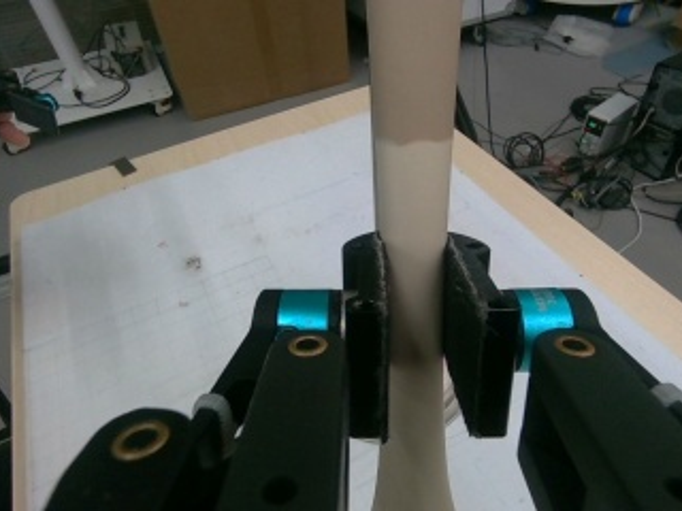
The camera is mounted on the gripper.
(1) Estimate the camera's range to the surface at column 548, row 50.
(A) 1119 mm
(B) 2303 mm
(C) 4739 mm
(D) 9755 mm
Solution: B
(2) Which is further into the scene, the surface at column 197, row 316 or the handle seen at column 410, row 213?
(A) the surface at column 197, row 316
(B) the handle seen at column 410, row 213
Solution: A
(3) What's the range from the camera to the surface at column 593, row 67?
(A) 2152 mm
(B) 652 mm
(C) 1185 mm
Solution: A
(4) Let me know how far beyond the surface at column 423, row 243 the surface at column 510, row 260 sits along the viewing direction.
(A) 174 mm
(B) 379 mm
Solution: B
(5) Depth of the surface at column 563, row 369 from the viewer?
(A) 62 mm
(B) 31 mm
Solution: A
